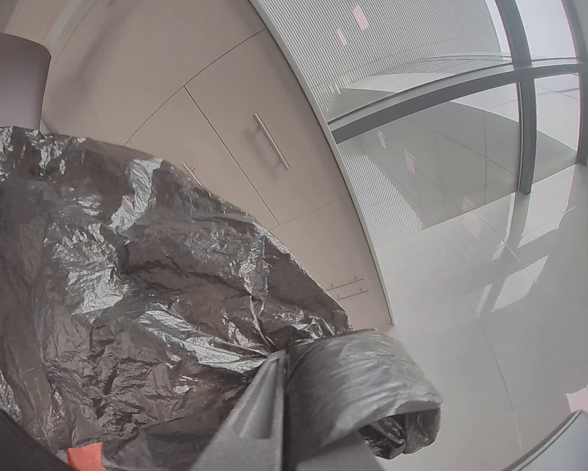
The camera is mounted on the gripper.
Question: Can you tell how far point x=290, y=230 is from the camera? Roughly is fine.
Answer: About 640 millimetres

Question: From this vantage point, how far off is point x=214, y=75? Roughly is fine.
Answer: About 381 millimetres

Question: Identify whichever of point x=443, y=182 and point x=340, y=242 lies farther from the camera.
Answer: Point x=443, y=182

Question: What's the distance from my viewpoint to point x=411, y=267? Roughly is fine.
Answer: About 1143 millimetres

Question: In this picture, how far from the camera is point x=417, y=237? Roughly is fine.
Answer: About 1261 millimetres

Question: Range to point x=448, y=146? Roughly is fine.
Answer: About 937 millimetres

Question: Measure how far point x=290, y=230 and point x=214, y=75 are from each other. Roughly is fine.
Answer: About 452 millimetres

